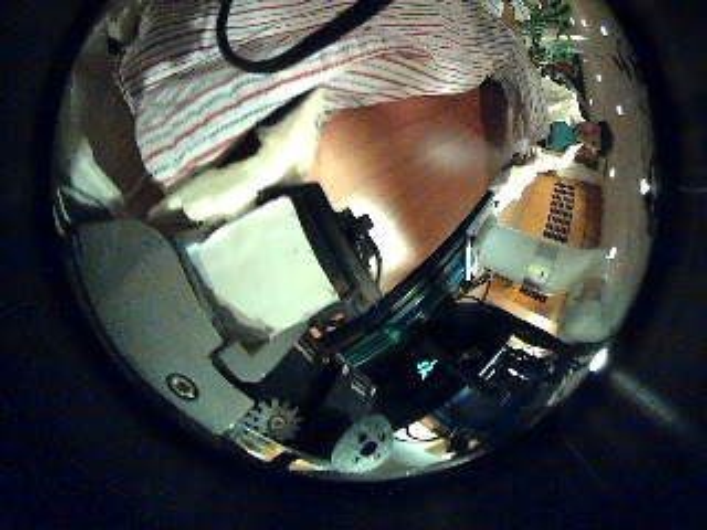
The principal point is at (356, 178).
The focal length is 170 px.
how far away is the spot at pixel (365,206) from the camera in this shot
~8.0cm
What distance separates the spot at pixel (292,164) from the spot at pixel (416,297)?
~27.1cm
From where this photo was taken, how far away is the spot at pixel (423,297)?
~22.5cm
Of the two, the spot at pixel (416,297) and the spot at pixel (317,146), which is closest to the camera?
the spot at pixel (317,146)
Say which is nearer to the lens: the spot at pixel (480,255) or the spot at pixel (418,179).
the spot at pixel (418,179)
